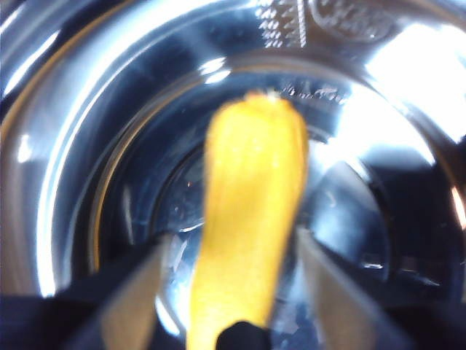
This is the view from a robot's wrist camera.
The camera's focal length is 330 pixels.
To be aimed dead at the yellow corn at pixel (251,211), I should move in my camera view up.
